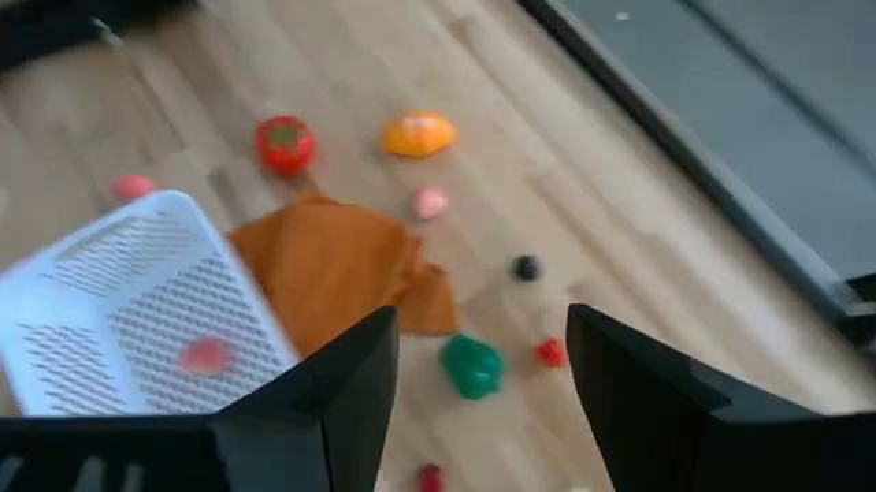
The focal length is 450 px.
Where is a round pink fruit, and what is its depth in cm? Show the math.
Location: (430, 204)
Opposite edges: (412, 202), (448, 202)
Apparent size = 448 - 412 = 36 px
Actual size ≈ 3.4 cm
Distance = focal length × actual size / apparent size = 450 × 3.4 / 36 = 42.5 cm
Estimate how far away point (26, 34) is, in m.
0.45
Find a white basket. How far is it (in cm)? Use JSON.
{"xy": [138, 286], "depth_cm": 38.3}
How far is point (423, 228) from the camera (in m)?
0.43
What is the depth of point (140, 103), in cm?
45.8
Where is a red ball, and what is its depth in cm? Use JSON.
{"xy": [549, 350], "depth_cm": 38.5}
